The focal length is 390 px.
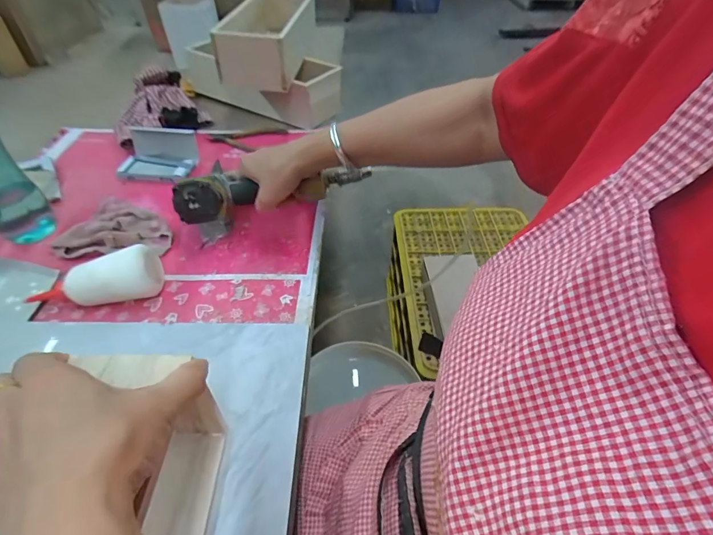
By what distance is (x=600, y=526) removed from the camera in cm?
12.5

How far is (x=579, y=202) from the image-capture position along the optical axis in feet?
0.66

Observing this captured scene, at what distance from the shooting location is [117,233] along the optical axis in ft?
1.86

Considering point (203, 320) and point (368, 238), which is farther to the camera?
point (368, 238)

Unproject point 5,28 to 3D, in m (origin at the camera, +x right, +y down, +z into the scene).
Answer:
(-0.905, -0.618, 1.019)

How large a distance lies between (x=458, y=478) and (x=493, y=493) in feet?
0.05

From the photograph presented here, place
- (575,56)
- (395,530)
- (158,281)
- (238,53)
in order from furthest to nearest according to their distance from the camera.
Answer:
(238,53) > (158,281) > (395,530) > (575,56)

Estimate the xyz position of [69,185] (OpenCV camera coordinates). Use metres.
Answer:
(-0.499, -0.143, 0.686)

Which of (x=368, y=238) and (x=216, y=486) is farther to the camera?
(x=368, y=238)

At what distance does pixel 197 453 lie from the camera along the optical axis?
35.5 cm

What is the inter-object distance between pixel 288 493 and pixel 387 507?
84 millimetres

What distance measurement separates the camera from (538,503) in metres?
0.14

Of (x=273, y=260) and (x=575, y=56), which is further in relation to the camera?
(x=273, y=260)

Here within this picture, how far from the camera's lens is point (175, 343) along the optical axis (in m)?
0.44

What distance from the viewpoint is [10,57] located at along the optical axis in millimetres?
1053

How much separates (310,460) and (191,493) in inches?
5.51

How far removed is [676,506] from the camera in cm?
11.9

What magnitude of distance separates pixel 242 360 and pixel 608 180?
1.191 feet

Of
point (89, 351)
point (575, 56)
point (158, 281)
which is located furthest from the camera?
point (158, 281)

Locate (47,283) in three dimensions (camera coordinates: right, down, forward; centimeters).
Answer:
(-40.9, 2.1, 52.2)

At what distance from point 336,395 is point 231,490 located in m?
0.45

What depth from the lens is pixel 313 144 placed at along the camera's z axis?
1.513 feet

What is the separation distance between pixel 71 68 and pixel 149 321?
3.551ft
